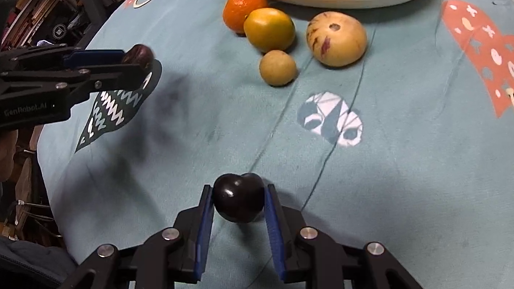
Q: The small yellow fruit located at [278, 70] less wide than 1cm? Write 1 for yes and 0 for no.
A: 0
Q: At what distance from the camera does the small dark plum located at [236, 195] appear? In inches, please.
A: 4.4in
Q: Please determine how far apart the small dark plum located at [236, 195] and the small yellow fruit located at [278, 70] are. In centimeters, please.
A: 8.9cm
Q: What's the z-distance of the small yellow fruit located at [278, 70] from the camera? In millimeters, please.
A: 149mm
